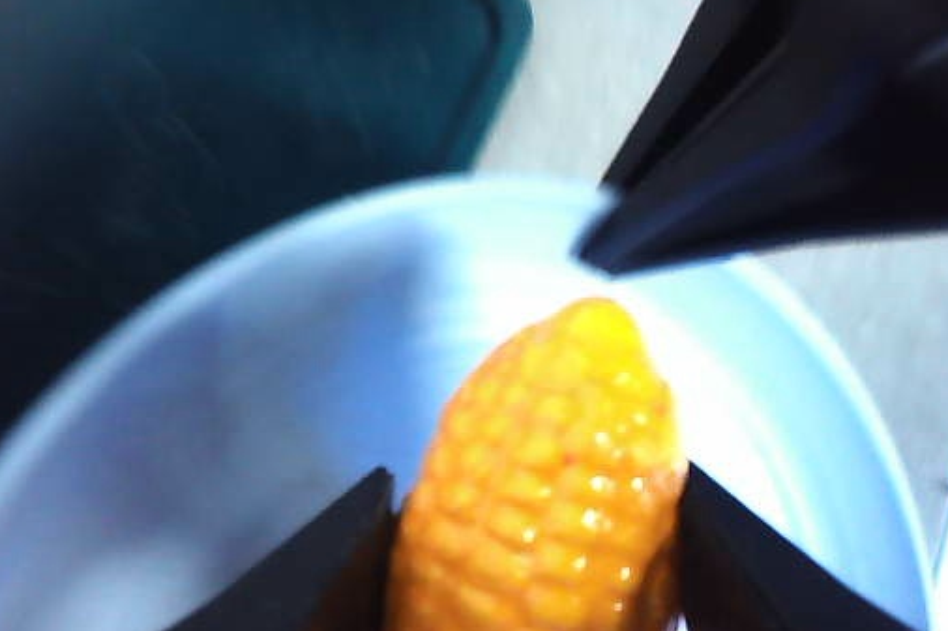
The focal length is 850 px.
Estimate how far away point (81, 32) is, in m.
0.26
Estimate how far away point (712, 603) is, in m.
0.10
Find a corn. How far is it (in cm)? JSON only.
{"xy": [531, 620], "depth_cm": 8.9}
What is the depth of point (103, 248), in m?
0.25
